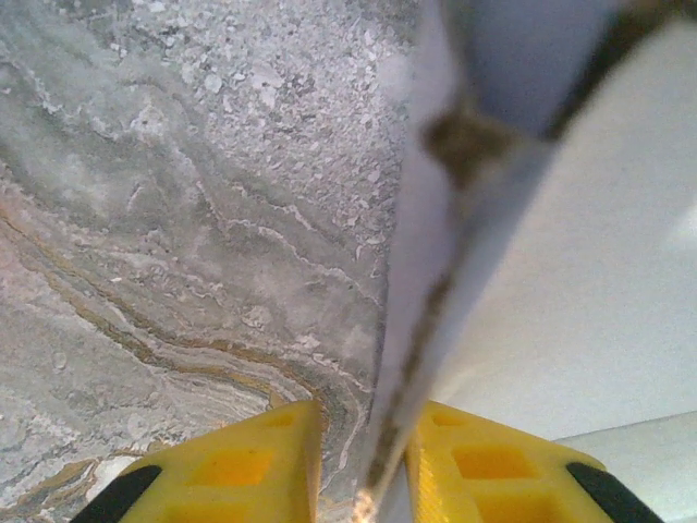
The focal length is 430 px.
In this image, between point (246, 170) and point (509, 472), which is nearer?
point (509, 472)

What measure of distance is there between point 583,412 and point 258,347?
11.2cm

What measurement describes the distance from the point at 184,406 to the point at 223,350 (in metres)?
0.017

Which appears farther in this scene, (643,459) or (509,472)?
(643,459)

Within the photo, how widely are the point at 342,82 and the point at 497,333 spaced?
84mm

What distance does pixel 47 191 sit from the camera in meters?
0.092

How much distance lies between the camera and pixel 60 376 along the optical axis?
3.87 inches

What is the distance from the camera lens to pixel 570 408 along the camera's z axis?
0.467 ft

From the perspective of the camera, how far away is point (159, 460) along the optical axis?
0.066m

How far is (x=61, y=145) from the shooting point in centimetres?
9.2

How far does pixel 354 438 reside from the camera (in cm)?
12.6

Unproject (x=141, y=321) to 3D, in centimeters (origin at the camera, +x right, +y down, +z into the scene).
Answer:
(-5.1, 1.4, 10.2)

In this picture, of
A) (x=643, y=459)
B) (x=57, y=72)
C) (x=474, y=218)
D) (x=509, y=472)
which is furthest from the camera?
(x=643, y=459)

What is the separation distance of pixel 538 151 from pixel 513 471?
0.090 m

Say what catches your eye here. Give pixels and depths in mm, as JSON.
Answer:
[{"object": "broad pale panel", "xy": [566, 272], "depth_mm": 131}]

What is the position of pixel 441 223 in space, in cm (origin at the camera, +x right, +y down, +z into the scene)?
(2.5, -1.1, 12.0)

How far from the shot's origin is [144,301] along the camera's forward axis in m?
0.102

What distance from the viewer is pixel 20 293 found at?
0.306 ft
